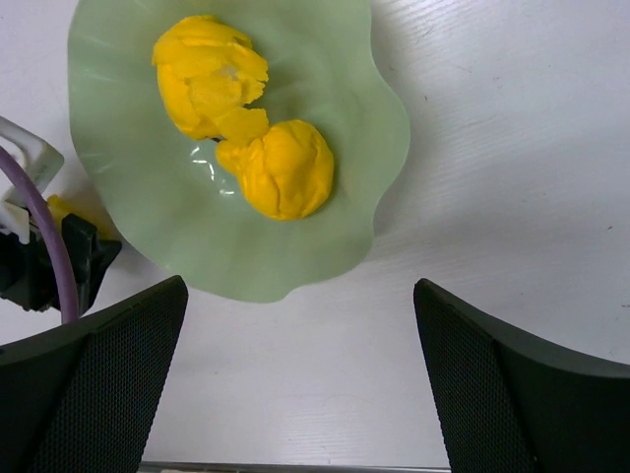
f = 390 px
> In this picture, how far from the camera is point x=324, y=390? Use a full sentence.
The range from the camera to point x=324, y=390 is 36.3cm.
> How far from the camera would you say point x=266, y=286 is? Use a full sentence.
From the lens, point x=266, y=286 is about 26.8cm away.
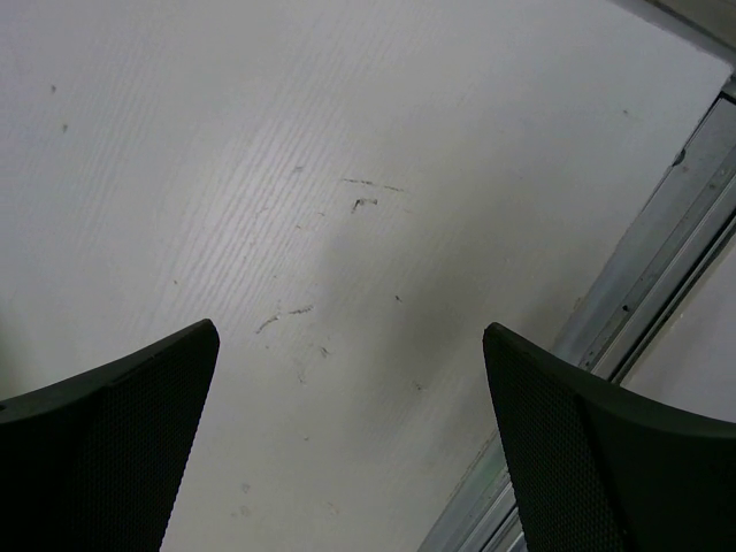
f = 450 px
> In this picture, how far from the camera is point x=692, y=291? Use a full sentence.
The range from the camera to point x=692, y=291 is 22.4cm.
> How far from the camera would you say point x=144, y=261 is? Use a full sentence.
From the lens, point x=144, y=261 is about 25.7cm away.
